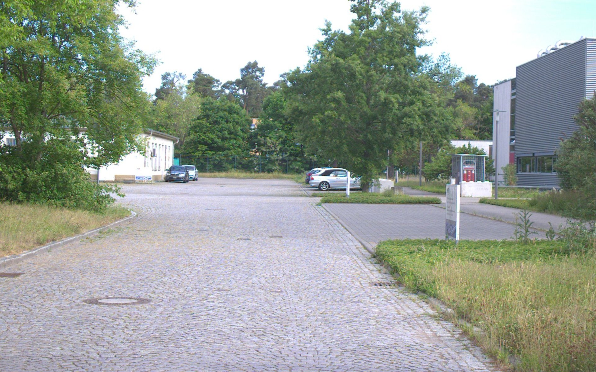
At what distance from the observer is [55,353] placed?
8921 mm

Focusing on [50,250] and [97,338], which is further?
[50,250]

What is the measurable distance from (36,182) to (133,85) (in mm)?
3548

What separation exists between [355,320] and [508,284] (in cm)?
292

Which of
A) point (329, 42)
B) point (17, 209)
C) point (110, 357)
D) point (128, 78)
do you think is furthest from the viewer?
point (329, 42)

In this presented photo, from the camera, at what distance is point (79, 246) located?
20937 mm

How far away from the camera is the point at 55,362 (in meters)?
8.43

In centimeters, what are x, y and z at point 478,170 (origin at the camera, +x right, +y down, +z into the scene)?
(999, -64, 5832)

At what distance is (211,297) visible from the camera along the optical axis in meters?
13.1

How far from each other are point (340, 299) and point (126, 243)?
32.1 feet

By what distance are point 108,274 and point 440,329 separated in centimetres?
654

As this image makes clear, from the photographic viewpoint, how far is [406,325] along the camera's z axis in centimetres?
1088

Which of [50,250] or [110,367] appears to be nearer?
[110,367]

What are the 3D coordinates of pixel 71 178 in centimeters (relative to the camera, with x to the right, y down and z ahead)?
(-582, -10, 2763)

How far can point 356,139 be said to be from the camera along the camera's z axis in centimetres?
5974

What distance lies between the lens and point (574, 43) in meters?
67.8

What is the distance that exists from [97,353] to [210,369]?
130 centimetres

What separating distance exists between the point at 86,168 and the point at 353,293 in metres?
15.3

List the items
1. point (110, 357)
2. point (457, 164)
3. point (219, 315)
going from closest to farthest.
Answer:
point (110, 357) < point (219, 315) < point (457, 164)

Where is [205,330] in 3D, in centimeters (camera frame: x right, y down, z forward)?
(-87, 143, 1029)

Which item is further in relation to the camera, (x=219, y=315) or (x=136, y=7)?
(x=136, y=7)

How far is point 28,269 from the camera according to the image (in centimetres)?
1634

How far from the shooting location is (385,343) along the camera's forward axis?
31.8ft
